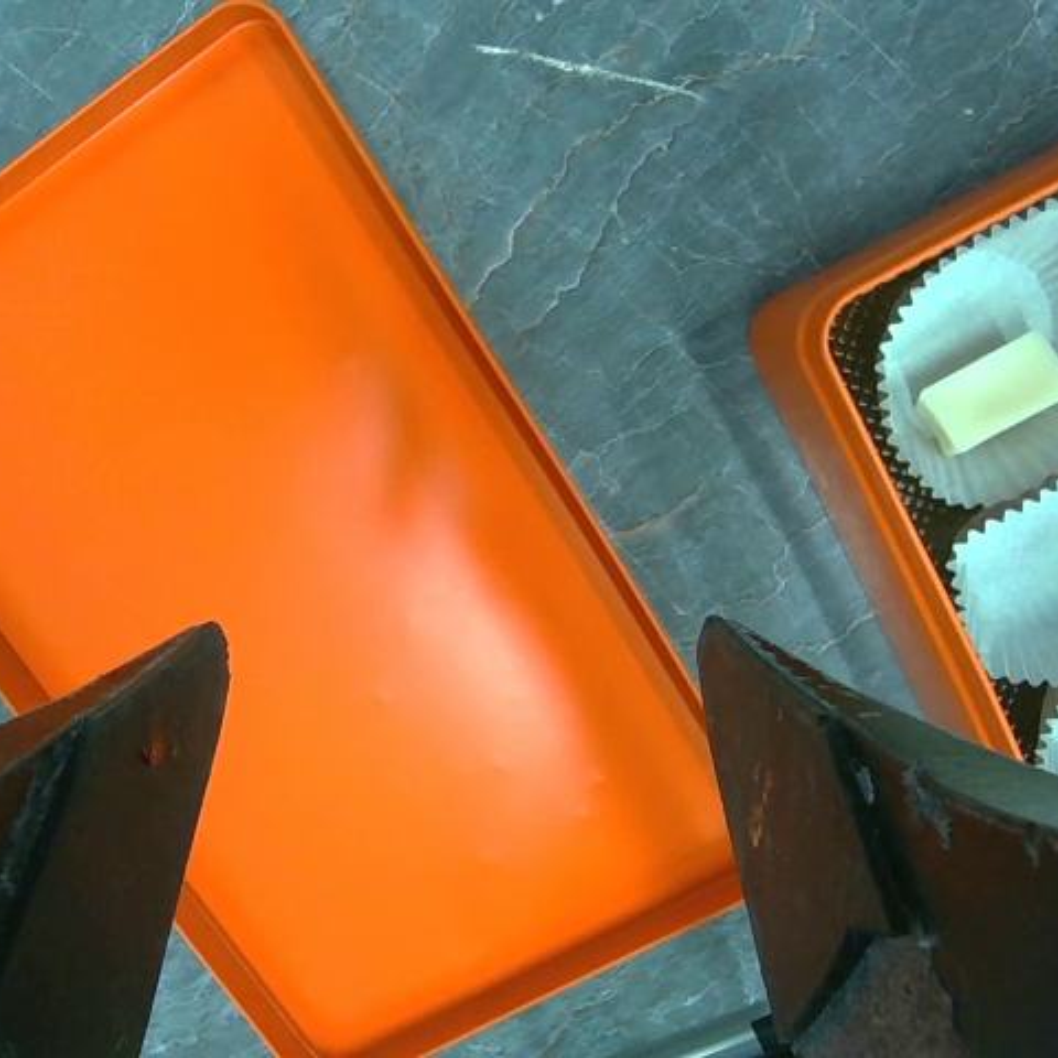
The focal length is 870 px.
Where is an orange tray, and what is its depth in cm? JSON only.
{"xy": [173, 386], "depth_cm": 27.8}
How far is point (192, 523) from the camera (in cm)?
28.8
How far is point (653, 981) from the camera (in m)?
0.31
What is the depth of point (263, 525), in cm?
28.6
